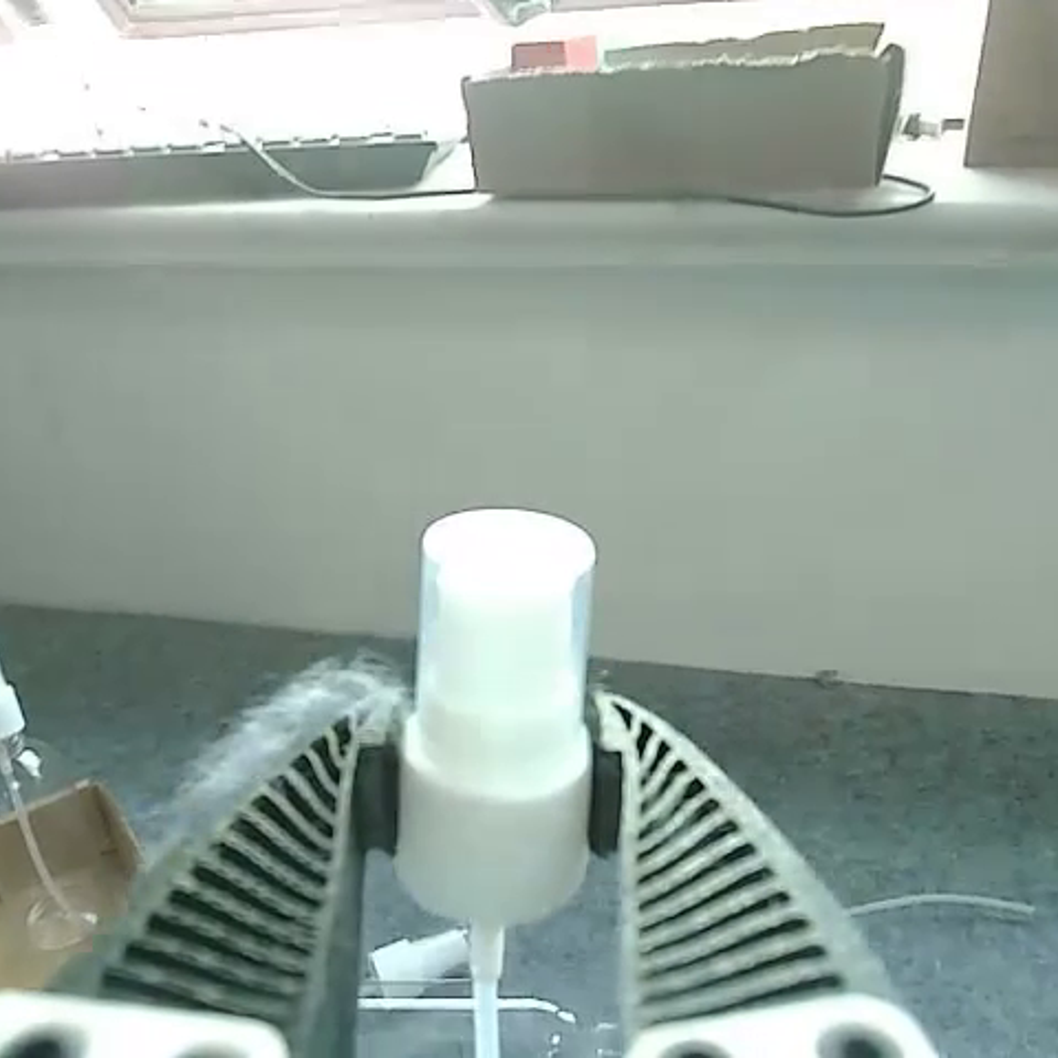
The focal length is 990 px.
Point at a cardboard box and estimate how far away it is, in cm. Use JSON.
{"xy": [776, 111], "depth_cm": 38.0}
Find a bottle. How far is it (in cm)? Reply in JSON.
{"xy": [18, 770], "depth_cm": 39.9}
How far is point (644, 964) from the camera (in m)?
0.086
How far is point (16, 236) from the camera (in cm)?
51.2
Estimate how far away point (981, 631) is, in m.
0.518
